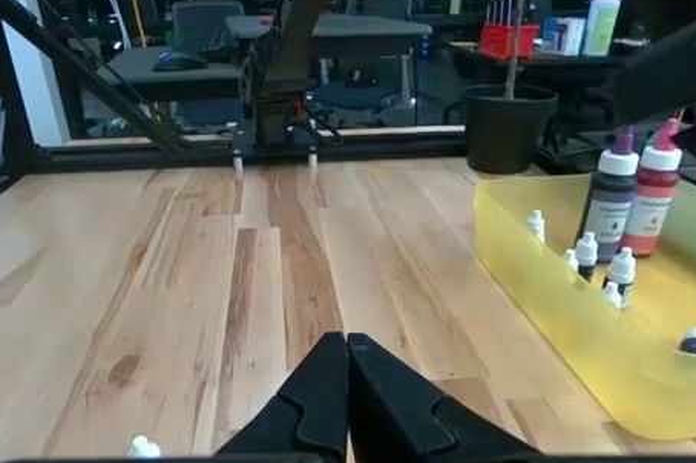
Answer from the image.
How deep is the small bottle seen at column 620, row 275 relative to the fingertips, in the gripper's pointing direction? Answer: 249 millimetres
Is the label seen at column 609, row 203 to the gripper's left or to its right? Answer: right
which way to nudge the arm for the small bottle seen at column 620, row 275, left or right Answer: right
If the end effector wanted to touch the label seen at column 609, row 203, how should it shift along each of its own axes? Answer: right 253 millimetres, then down 41 millimetres, then forward 320 millimetres
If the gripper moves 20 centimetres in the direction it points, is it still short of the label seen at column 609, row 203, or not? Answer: yes
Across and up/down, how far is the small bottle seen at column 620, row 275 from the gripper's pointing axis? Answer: right 229 millimetres, then down 80 millimetres
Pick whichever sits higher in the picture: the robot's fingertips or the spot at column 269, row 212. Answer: the spot at column 269, row 212
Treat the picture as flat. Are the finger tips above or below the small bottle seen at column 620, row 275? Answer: below
